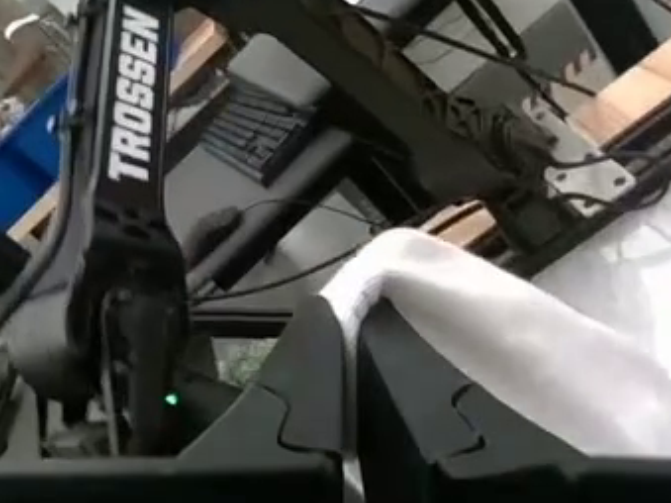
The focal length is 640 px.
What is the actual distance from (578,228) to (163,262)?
1.426 ft

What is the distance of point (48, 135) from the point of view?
1.55 metres

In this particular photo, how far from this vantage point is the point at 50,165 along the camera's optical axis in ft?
5.17

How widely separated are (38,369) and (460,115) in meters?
0.37

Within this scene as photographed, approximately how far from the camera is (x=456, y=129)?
1.657 ft

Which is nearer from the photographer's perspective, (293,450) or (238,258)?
(293,450)

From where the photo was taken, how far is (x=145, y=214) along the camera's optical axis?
0.886 ft

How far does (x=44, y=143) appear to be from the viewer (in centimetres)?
155.9

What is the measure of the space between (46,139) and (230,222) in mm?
936

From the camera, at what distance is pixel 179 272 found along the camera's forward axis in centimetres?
26.4

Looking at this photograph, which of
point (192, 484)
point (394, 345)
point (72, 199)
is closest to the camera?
point (192, 484)

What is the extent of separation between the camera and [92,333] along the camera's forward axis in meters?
0.25

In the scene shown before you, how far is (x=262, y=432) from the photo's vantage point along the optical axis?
2.47 inches

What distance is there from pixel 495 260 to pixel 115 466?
0.61m

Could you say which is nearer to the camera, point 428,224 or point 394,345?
point 394,345

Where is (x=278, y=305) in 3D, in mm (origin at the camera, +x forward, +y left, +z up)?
(655, 60, -55)

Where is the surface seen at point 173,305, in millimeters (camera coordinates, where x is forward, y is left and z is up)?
(255, 66, -22)

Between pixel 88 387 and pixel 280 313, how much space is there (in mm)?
370

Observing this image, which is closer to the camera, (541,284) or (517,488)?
(517,488)

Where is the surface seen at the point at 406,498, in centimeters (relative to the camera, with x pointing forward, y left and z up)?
(7.1, -0.7, -2.6)

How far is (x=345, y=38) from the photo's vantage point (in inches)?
17.08

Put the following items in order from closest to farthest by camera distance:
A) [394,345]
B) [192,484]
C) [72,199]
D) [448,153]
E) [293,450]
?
1. [192,484]
2. [293,450]
3. [394,345]
4. [72,199]
5. [448,153]

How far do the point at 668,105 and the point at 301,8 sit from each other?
387 mm
